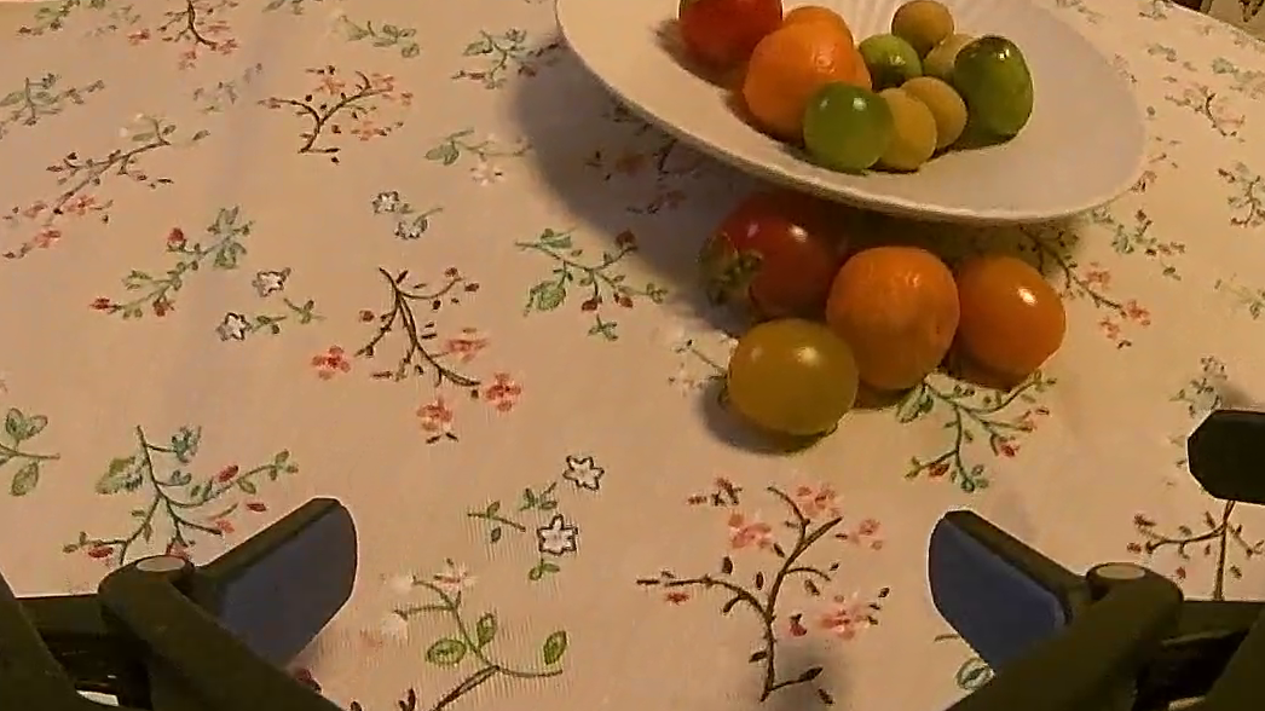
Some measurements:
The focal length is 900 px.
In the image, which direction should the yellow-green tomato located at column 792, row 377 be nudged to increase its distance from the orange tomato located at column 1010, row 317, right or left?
Left.
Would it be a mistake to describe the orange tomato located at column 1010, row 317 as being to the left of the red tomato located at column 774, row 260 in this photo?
Yes.
